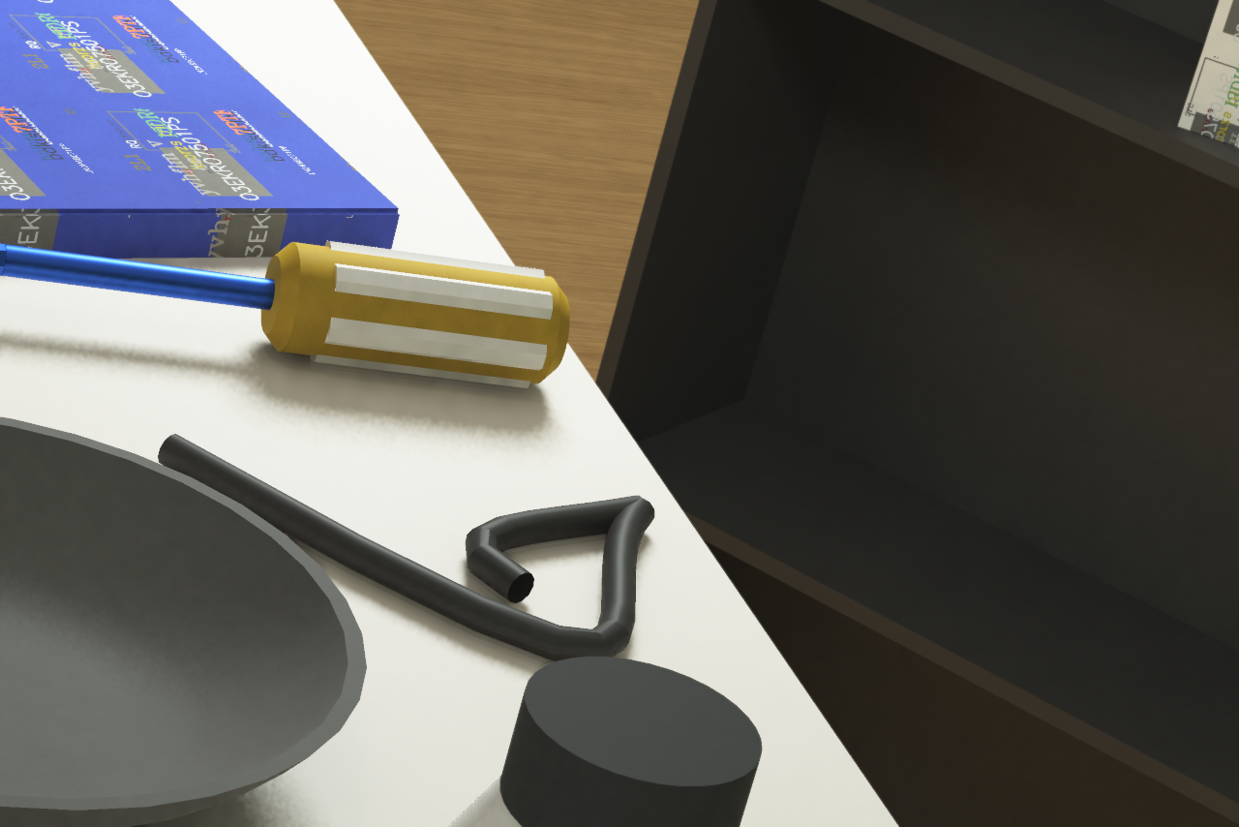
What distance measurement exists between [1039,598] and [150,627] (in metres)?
1.395

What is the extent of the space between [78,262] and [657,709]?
0.954ft

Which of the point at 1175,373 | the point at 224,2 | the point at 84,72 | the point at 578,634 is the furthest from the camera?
the point at 1175,373

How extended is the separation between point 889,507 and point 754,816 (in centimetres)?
141.7

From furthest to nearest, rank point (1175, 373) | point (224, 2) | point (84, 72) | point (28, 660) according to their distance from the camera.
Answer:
point (1175, 373), point (224, 2), point (84, 72), point (28, 660)

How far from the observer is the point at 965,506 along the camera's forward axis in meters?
2.070

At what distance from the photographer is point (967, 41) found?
1842 millimetres

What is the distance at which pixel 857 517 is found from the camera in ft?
6.657

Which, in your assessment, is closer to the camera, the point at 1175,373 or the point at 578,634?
the point at 578,634

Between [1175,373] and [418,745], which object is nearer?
[418,745]

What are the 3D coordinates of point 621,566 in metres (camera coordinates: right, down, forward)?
(0.000, 0.027, 0.696)

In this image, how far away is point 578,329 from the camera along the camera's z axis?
2.943m

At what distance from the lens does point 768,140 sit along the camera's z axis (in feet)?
6.626

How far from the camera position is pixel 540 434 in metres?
0.753

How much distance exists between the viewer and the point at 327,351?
751mm

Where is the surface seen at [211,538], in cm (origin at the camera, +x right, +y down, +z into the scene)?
(-6.8, 2.1, 64.1)

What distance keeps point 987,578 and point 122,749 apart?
1.427m

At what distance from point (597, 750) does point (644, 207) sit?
4.924ft

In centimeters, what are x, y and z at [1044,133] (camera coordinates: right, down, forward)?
(21.9, -14.5, 199.5)

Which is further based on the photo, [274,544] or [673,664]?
[673,664]

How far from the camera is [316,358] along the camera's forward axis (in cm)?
75.4

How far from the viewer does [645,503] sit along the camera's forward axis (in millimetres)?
722

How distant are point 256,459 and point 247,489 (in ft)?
0.079
